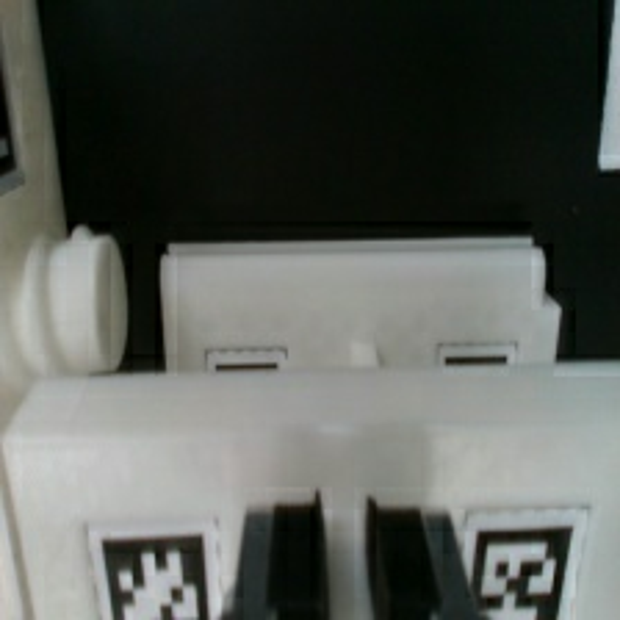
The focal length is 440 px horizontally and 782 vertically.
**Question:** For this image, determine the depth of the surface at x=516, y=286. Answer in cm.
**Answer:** 13.6 cm

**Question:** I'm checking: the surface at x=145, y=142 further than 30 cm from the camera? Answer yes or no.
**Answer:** no

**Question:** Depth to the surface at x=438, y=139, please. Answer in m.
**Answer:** 0.139 m

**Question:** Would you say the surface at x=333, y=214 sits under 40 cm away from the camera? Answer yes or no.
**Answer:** yes

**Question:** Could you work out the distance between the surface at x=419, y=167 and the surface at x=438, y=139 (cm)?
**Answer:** 0.8 cm

